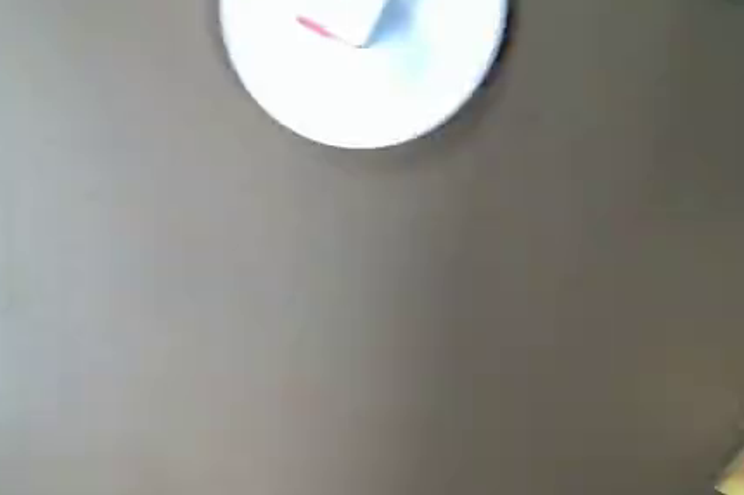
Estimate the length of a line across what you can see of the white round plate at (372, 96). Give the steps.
Real span ~ 19.1 cm
Opposite edges: (220, 12), (506, 12)
Apparent span = 506 - 220 = 286 px
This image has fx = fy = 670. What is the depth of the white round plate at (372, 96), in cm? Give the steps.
Depth = focal length * real span / apparent span = 670 * 19.1 / 286 = 44.7 cm
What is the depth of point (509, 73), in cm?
46.5
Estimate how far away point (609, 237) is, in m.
0.492
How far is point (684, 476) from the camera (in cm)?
54.0
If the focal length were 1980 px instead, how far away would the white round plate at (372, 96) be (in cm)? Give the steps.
Depth = focal length * real span / apparent span = 1980 * 19.1 / 286 = 132.2 cm
